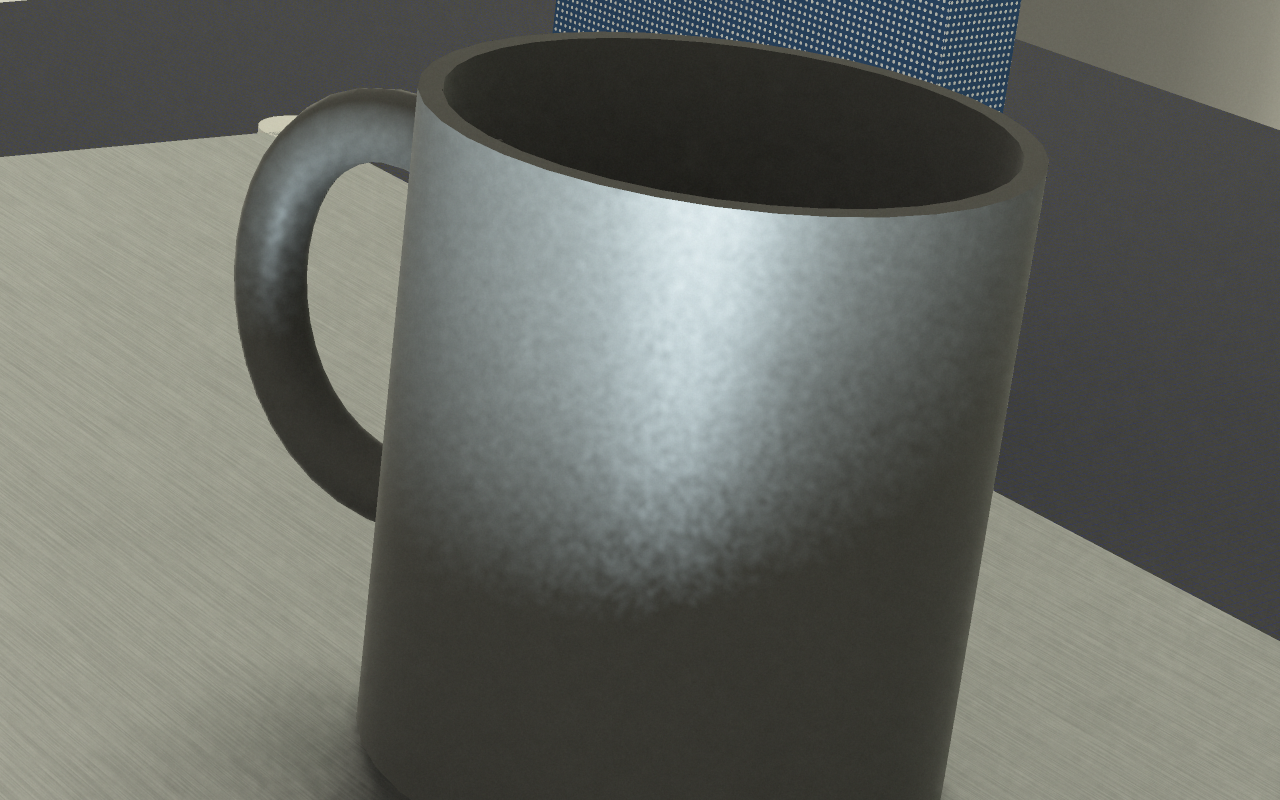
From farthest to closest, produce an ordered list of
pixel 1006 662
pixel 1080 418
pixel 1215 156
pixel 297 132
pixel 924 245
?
pixel 1215 156
pixel 1080 418
pixel 1006 662
pixel 297 132
pixel 924 245

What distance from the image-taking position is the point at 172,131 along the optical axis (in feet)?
17.10

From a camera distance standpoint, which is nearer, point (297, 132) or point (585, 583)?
point (585, 583)

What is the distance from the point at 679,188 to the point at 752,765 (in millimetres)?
88

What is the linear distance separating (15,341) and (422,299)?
0.17 meters

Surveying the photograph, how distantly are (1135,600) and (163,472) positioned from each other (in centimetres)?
14.8

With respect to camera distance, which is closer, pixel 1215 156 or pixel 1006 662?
pixel 1006 662

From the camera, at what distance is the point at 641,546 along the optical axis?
0.37 metres

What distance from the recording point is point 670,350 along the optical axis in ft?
1.19

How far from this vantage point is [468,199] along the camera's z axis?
1.219 ft

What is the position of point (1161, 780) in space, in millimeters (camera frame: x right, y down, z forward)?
(69, 51, 428)

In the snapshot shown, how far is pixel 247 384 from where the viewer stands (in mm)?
525

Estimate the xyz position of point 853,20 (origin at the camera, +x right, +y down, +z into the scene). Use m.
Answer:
(0.260, -0.462, 3.919)

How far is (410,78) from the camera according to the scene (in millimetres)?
5687

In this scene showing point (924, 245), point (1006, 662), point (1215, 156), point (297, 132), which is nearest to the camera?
point (924, 245)

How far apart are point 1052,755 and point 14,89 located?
5.05 m

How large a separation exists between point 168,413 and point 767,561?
164 millimetres

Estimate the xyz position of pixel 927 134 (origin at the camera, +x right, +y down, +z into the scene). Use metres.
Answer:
(0.037, -0.034, 0.417)

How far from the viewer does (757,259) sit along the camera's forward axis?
0.36 metres

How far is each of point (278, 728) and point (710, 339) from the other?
0.290 feet

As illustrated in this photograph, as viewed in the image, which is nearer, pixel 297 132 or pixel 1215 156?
pixel 297 132

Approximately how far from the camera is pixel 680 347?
36.2 centimetres

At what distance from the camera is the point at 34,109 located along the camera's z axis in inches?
206.12
